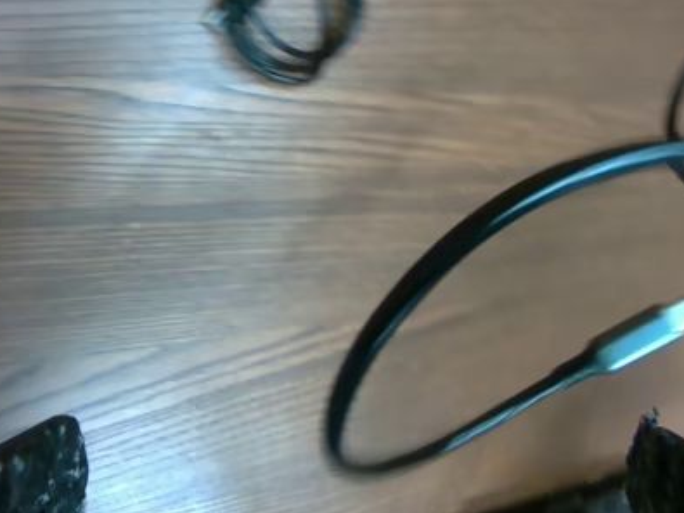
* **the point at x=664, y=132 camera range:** 49.2cm
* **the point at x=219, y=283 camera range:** 37.0cm
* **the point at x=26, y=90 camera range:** 30.7cm
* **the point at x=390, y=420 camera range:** 44.7cm
